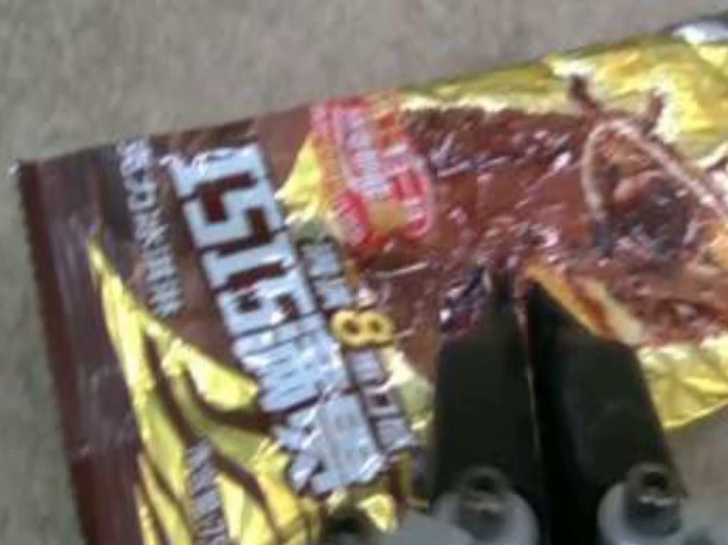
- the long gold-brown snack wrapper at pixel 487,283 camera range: 14cm.
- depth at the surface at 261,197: 14cm.
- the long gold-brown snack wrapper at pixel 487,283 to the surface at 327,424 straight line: 4cm.
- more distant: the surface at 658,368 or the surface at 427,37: The surface at 427,37.
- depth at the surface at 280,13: 17cm.
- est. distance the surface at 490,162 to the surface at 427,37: 4cm.
